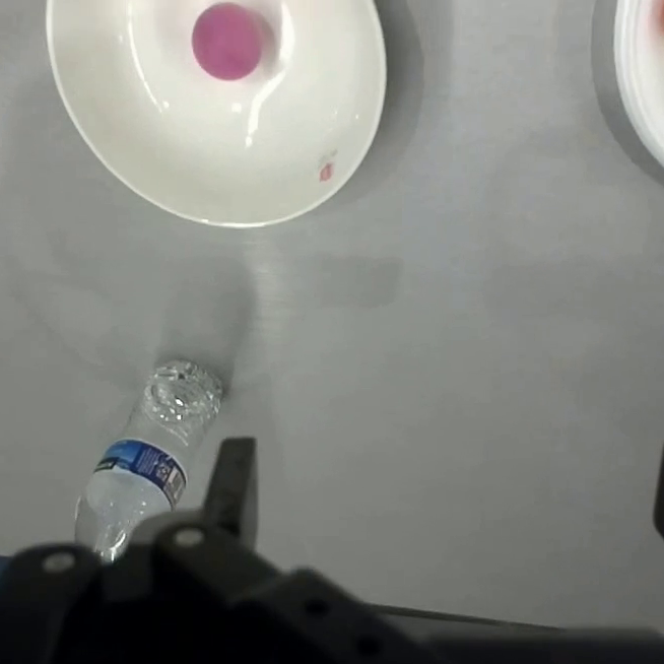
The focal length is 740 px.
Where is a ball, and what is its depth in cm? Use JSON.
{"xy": [225, 42], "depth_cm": 39.9}
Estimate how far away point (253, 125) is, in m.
0.444
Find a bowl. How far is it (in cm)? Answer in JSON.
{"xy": [225, 168], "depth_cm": 44.7}
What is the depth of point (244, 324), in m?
0.577
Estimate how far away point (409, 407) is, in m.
0.599
